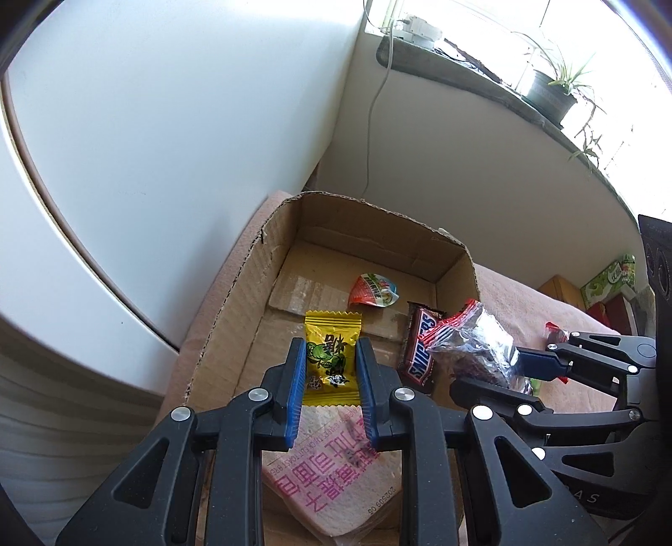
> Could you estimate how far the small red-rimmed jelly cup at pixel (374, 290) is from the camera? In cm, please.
Around 21.1 centimeters.
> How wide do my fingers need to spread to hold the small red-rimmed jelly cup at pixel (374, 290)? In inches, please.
Around 1.5 inches.
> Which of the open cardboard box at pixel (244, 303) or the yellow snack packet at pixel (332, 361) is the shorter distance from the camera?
The yellow snack packet.
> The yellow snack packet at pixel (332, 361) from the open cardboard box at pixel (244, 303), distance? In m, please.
Around 0.084 meters.
